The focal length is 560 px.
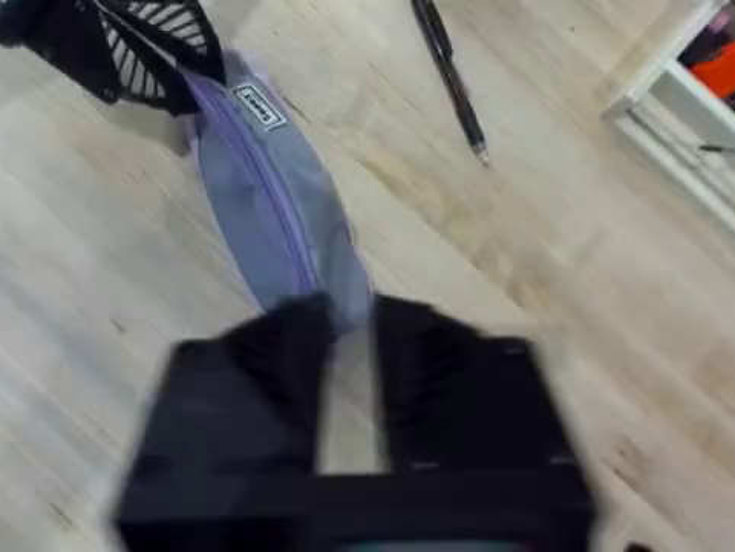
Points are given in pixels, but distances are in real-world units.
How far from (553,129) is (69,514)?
0.460m

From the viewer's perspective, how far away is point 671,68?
1.315ft

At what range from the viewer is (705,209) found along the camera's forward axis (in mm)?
437

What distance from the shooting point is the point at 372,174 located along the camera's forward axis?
42.7 centimetres

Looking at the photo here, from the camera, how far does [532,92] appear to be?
0.438 m

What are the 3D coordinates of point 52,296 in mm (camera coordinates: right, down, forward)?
(-233, 15, 407)

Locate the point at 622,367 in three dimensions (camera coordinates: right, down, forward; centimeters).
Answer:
(19.2, 6.9, 43.0)

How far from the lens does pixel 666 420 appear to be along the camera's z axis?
0.429m

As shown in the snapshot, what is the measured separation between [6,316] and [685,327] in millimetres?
508

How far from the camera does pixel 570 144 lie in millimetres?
437

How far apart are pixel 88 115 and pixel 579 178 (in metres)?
0.378

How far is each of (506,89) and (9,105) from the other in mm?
379

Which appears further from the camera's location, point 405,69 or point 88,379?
point 405,69

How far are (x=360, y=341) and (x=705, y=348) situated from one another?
261 millimetres

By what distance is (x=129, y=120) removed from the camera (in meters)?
0.418

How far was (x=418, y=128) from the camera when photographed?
431 millimetres

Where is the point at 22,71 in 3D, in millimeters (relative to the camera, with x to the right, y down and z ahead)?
(-263, -156, 415)

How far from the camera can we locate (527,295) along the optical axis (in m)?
0.428

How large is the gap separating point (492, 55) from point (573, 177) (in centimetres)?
11.3
